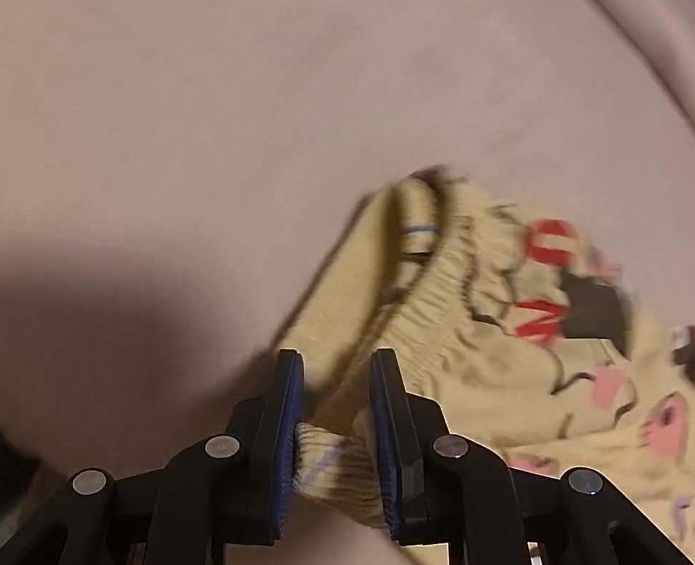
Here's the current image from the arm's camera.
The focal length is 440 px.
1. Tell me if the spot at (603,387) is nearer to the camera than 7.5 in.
yes
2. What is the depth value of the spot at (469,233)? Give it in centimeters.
14.5 cm
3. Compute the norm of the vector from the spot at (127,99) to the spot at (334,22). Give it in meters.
0.111 m
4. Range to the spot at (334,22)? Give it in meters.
0.190 m
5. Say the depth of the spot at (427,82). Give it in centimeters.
20.7 cm
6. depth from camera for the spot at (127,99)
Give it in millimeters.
133 mm
